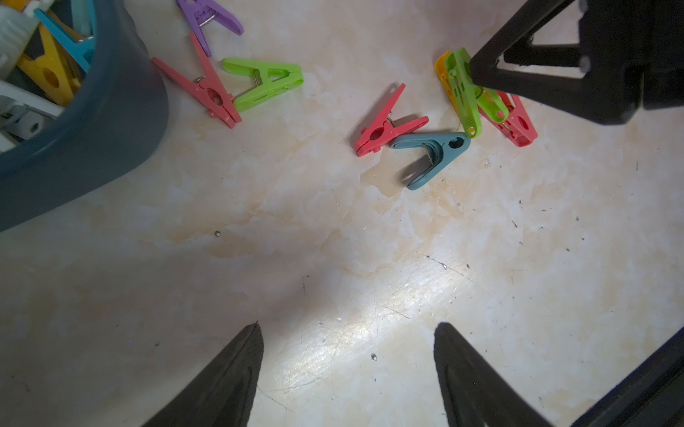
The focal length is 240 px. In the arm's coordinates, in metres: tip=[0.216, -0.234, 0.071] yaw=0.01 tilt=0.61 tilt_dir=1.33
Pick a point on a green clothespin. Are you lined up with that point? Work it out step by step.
Green clothespin: pixel (276, 77)
Going straight down, the gripper lands at: (327, 301)
Offset right in the picture ≈ -0.035 m
Offset up in the picture ≈ 0.137 m
Picture right, in the arm's axes = (cos(yaw), sin(yaw)) = (cos(0.01), sin(0.01)) = (1.000, 0.010)
Picture up, in the arm's axes = (-sin(yaw), cos(yaw)) = (-0.010, 1.000)
Move = offset right × picture right + offset up × picture up = -0.035 × (1.000, 0.010) + 0.137 × (-0.010, 1.000) = (-0.036, 0.137) m
Goal = tip + move = (0.216, -0.234) + (-0.036, 0.137) = (0.180, -0.097) m
Length of the move = √((-0.036)² + 0.137²) = 0.142 m
Lined up (within 0.02 m)? 0.142 ≥ 0.02, so no
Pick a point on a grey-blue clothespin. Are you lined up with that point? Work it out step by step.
Grey-blue clothespin: pixel (445, 146)
Going straight down, the gripper lands at: (327, 301)
Offset right in the picture ≈ 0.080 m
Offset up in the picture ≈ 0.096 m
Picture right, in the arm's axes = (cos(yaw), sin(yaw)) = (cos(0.01), sin(0.01)) = (1.000, 0.010)
Picture up, in the arm's axes = (-sin(yaw), cos(yaw)) = (-0.010, 1.000)
Move = offset right × picture right + offset up × picture up = 0.080 × (1.000, 0.010) + 0.096 × (-0.010, 1.000) = (0.079, 0.097) m
Goal = tip + move = (0.216, -0.234) + (0.079, 0.097) = (0.295, -0.137) m
Length of the move = √(0.079² + 0.097²) = 0.125 m
Lined up (within 0.02 m)? 0.125 ≥ 0.02, so no
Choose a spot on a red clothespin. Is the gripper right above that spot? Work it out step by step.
Red clothespin: pixel (207, 89)
Going straight down, the gripper lands at: (327, 301)
Offset right in the picture ≈ -0.073 m
Offset up in the picture ≈ 0.120 m
Picture right, in the arm's axes = (cos(yaw), sin(yaw)) = (cos(0.01), sin(0.01)) = (1.000, 0.010)
Picture up, in the arm's axes = (-sin(yaw), cos(yaw)) = (-0.010, 1.000)
Move = offset right × picture right + offset up × picture up = -0.073 × (1.000, 0.010) + 0.120 × (-0.010, 1.000) = (-0.074, 0.119) m
Goal = tip + move = (0.216, -0.234) + (-0.074, 0.119) = (0.142, -0.115) m
Length of the move = √((-0.074)² + 0.119²) = 0.140 m
Lined up (within 0.02 m)? 0.140 ≥ 0.02, so no
